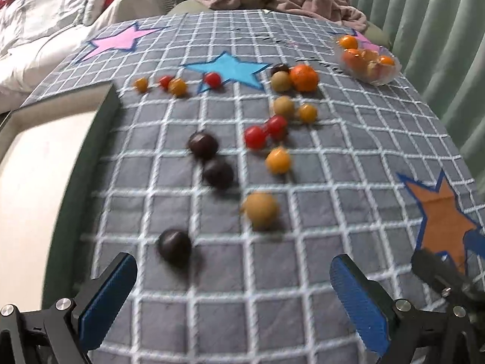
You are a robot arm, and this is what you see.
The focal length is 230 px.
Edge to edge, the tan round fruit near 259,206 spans 2.3 centimeters.
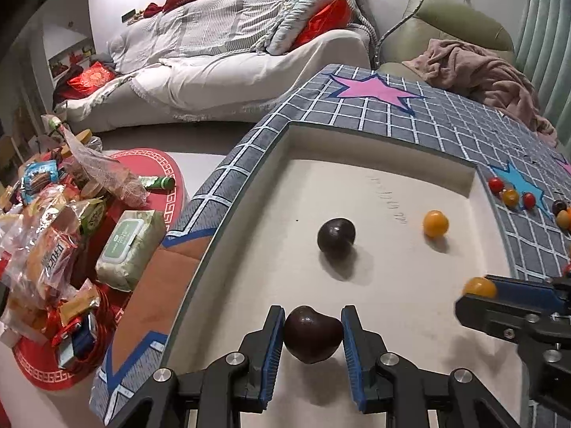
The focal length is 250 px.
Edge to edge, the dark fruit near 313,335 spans 2.7 centimeters.
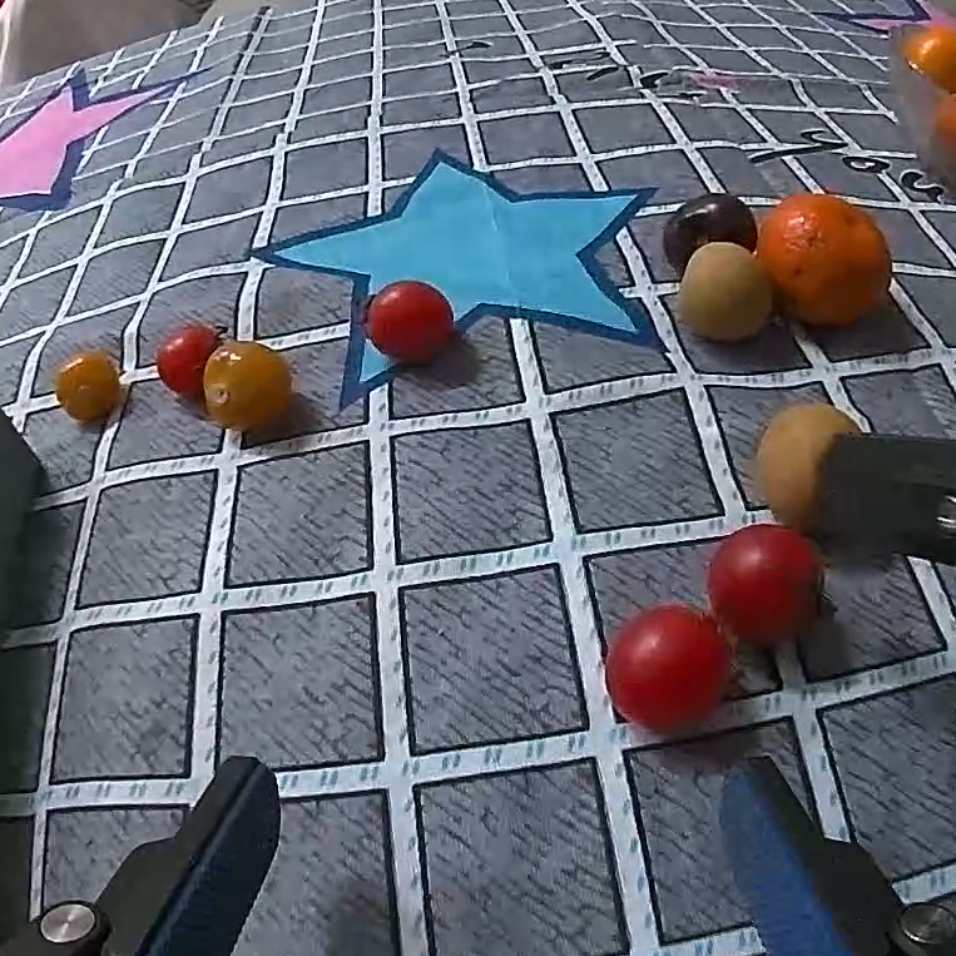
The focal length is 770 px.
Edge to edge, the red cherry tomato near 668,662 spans 2.2 centimeters.
